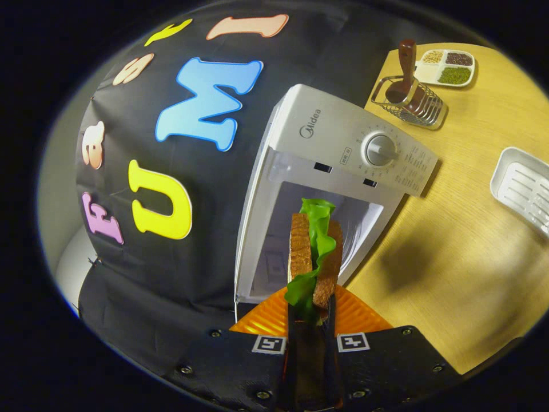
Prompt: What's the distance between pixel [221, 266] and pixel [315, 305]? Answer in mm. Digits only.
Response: 687

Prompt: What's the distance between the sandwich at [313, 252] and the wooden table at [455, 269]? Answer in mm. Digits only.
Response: 230

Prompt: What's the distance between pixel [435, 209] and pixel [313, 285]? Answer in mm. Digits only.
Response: 257

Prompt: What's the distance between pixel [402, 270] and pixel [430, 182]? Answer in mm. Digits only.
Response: 188

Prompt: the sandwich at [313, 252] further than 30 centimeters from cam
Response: No.

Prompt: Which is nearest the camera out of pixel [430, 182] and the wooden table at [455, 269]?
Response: wooden table at [455, 269]

